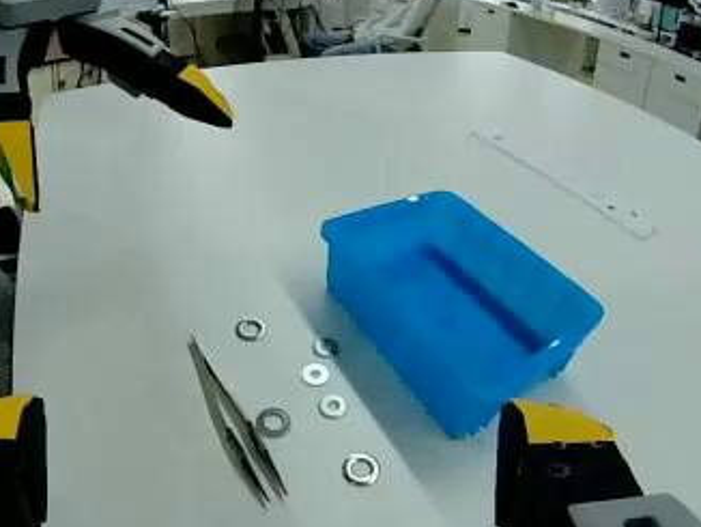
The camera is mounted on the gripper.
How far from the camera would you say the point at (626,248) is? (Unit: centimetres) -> About 38.8 centimetres.
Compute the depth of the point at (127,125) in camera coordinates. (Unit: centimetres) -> About 46.2 centimetres.
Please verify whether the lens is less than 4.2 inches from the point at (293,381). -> No.
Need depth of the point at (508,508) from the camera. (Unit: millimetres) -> About 92 millimetres.
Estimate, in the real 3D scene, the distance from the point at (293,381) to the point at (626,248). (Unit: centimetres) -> About 34.0 centimetres.
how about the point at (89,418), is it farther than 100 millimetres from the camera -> Yes.
